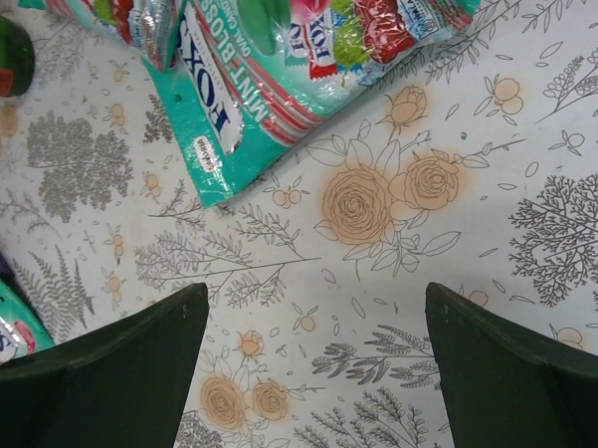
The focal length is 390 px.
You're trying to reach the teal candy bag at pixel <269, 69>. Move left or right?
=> left
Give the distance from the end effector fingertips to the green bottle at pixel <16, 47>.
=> ~0.330 m
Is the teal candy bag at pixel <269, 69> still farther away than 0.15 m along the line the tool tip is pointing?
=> no
